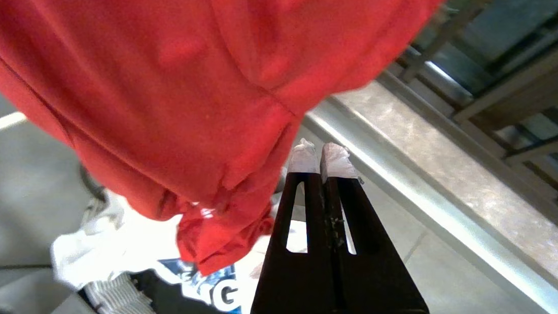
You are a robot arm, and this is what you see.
### Say which is nearer to the lens: pixel [191, 302] or pixel [437, 252]. Reply in plain English.
Pixel [191, 302], I think.

### More than 30 cm between the camera and pixel [542, 87]? Write 1 for yes and 0 for no.
1

### Depth to pixel [403, 209], please. Reply in plain English.
It's 93.6 cm away.

### From the camera, how far is pixel [505, 35]? Reply in plain English.
Approximately 54.9 cm.

### How far back from the lens is pixel [510, 268]? Reply in plain English.
It's roughly 79.9 cm from the lens.

### How far does pixel [385, 147] lie from the point of view of this shot? Reply in plain English.
It's about 71.3 cm away.

